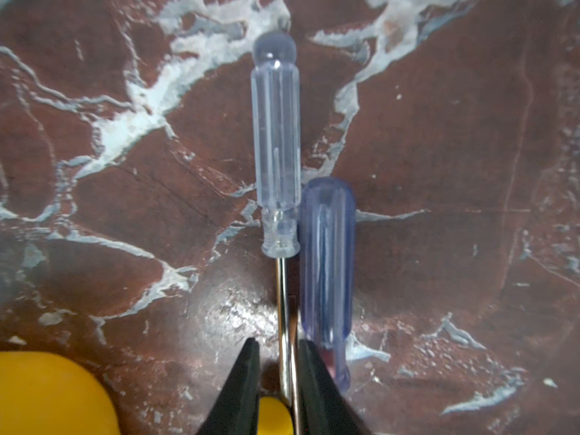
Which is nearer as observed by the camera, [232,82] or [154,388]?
[232,82]

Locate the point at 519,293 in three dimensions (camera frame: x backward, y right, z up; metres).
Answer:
(-0.110, 0.097, -0.030)

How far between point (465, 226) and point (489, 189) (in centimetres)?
1.6

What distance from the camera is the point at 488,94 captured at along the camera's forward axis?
9.5 centimetres

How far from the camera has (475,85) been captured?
0.094m

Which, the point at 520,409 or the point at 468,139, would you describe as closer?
the point at 468,139

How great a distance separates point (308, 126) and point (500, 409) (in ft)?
0.492

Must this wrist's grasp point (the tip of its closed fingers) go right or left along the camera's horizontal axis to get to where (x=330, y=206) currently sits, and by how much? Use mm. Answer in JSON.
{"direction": "right", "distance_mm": 19}

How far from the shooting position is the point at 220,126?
0.100 metres

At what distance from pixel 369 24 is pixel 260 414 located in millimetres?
154

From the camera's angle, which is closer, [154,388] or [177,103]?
[177,103]

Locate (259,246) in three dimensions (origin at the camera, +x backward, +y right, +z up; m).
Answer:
(-0.110, -0.014, -0.012)

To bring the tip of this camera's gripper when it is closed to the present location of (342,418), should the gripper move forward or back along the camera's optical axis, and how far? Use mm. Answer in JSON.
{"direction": "back", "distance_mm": 35}

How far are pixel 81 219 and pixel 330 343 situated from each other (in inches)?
4.88

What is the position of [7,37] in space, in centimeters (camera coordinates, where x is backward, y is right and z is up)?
(-9.5, -12.0, 7.1)

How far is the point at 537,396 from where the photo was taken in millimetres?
119

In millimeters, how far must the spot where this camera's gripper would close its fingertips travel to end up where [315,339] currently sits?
16

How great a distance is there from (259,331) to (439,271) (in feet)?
0.278

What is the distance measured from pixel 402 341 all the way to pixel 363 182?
0.071 meters

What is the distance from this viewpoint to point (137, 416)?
13.0 centimetres

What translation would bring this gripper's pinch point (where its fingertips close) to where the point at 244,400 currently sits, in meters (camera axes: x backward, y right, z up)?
(0.026, -0.008, 0.001)

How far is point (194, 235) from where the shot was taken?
0.109m

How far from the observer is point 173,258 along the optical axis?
112 millimetres

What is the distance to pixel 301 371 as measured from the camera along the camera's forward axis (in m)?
0.090

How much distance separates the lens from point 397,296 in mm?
112
